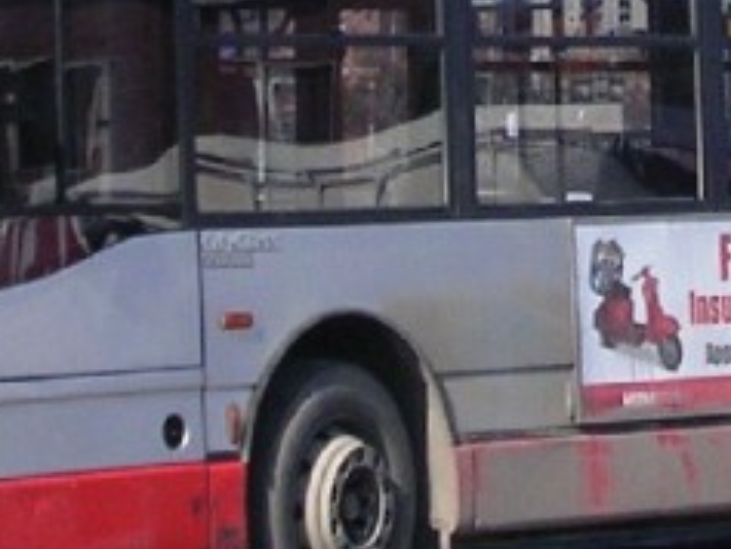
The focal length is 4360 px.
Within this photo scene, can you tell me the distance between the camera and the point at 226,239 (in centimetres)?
1466

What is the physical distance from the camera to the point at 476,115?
15673mm

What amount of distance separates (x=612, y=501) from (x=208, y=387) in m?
2.14

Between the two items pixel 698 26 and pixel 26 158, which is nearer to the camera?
pixel 26 158

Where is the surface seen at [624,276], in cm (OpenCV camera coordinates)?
(96, 1, 1623)

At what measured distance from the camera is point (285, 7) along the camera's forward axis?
15.0 metres

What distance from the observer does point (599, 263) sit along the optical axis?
16113 mm

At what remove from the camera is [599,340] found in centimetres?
1611

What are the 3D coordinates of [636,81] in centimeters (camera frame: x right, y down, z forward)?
(101, -72, 1632)

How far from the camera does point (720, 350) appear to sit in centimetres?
1655

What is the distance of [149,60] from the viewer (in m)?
14.5

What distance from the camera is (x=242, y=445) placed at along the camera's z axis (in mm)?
14693

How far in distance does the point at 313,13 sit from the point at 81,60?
3.77ft

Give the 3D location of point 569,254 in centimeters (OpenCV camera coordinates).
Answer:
(74, -7, 1600)

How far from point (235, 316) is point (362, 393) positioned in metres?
0.69

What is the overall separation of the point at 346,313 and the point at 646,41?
78.7 inches

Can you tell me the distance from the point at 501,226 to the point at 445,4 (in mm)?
831

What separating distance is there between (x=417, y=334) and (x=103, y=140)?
1.63 m

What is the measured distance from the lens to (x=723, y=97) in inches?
658
